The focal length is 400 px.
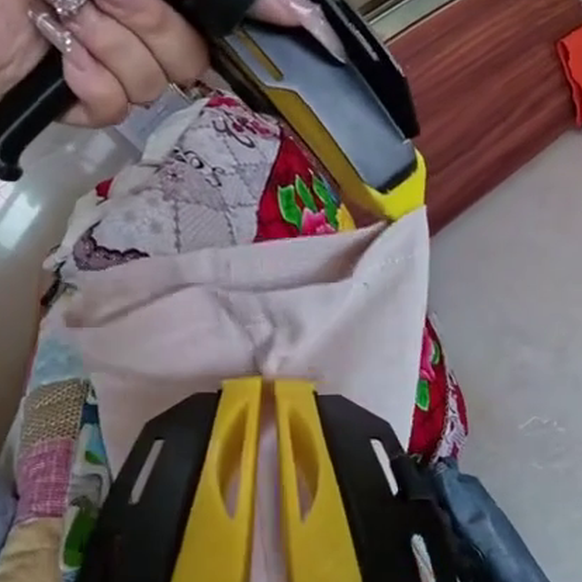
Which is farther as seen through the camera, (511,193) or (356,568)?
(511,193)

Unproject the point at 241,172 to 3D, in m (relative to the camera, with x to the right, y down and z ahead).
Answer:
(-0.105, -0.263, 0.862)

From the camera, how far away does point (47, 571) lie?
0.218 m

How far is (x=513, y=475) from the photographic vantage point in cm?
108.5

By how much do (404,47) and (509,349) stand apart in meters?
1.355

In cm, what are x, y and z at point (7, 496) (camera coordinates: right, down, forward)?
(-29.8, 19.8, 30.6)

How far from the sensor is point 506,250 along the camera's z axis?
1.722 metres

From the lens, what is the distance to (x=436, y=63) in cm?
167.2

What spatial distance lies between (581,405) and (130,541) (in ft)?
4.843

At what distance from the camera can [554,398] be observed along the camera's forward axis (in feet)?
3.833

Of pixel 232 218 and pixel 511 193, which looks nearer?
pixel 232 218

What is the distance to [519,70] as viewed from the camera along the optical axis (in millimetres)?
1764

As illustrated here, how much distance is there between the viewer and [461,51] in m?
1.670

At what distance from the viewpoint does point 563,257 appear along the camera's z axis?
1.500 m

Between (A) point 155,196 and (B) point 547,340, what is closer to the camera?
(A) point 155,196

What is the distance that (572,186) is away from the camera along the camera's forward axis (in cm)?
169.8

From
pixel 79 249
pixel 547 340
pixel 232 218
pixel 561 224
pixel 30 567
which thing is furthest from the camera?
pixel 561 224

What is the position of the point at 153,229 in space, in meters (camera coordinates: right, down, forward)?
(-0.206, -0.099, 0.588)

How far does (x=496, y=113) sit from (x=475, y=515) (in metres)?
1.915

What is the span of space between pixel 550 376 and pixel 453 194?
1068 mm

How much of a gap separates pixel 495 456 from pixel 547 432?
0.198 m

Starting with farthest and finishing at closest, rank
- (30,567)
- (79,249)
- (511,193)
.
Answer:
(511,193)
(79,249)
(30,567)

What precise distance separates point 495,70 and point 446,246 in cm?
95.2
